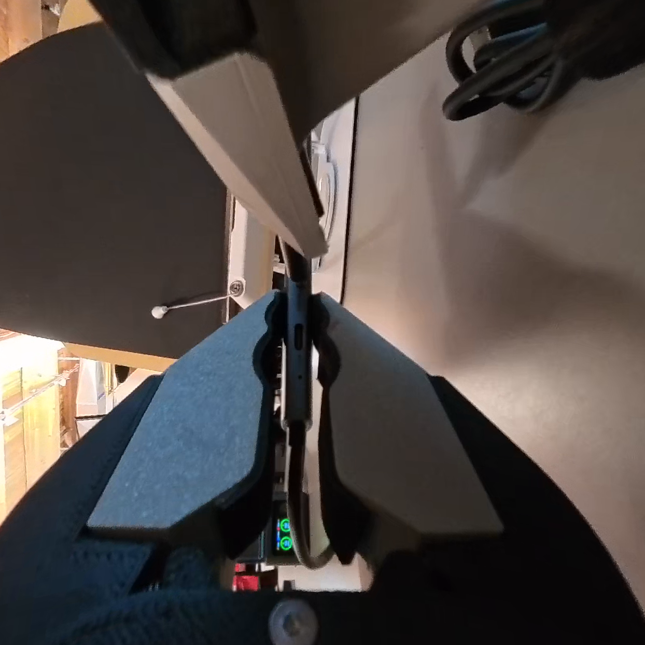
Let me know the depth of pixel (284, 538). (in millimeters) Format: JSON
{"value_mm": 449}

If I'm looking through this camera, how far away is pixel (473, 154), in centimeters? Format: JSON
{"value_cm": 17.3}

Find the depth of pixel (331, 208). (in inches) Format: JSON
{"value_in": 16.1}

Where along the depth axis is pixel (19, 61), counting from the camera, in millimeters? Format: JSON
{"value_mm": 415}

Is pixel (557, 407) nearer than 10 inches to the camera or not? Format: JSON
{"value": true}

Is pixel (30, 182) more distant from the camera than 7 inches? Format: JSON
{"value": true}

